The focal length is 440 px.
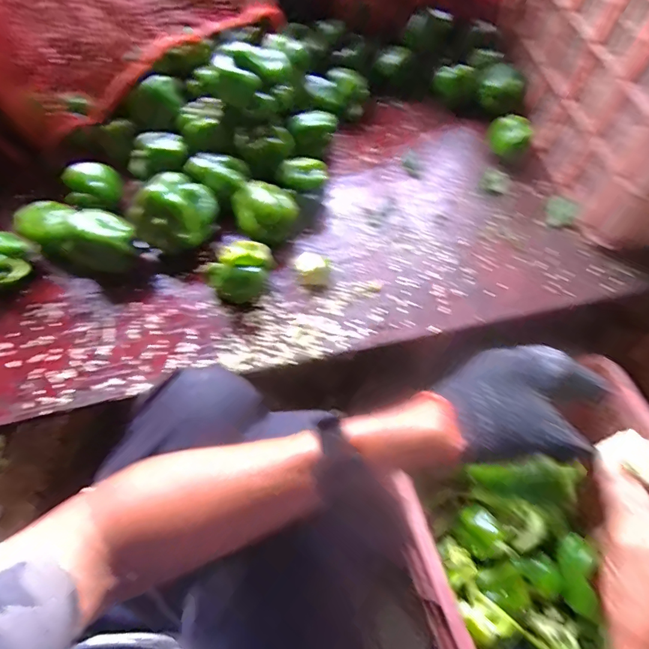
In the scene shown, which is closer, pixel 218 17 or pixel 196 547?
pixel 196 547

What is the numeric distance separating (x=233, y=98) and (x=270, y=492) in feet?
1.780

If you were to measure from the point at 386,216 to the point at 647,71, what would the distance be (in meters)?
0.337

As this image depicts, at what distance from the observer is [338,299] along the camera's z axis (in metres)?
0.585

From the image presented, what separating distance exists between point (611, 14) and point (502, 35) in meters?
0.297

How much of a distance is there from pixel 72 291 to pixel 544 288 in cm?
64.0

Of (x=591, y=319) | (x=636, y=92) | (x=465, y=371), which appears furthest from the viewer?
(x=591, y=319)

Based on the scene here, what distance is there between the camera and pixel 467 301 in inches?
22.96

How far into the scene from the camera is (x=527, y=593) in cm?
58.8

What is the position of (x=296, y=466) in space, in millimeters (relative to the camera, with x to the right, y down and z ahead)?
(-19, 95, 291)

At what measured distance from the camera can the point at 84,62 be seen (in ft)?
1.966

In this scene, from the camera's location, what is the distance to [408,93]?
0.752 metres

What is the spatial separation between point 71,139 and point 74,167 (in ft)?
0.310

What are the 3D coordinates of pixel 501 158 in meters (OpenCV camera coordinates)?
(0.275, -0.258, 0.680)

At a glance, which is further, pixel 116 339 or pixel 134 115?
pixel 134 115

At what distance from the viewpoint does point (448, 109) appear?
0.743 metres

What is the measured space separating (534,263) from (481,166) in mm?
198

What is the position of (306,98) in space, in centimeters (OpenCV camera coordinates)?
(-2.8, -35.5, 68.4)

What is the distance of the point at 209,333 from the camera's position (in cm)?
56.4

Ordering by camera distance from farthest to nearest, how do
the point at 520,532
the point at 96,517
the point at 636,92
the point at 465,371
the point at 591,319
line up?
the point at 591,319 → the point at 520,532 → the point at 636,92 → the point at 465,371 → the point at 96,517

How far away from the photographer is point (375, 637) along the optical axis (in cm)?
67.4

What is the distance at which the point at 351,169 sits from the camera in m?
0.693

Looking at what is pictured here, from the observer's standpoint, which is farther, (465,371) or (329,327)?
(329,327)
